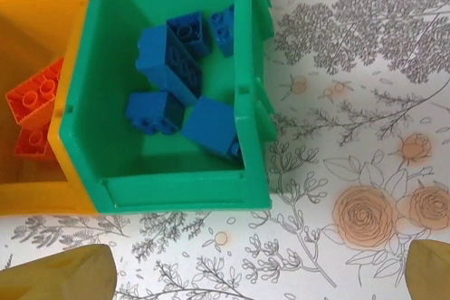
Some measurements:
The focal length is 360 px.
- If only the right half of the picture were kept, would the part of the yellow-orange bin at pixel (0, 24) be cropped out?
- Yes.
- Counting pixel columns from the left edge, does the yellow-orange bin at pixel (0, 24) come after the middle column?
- No.
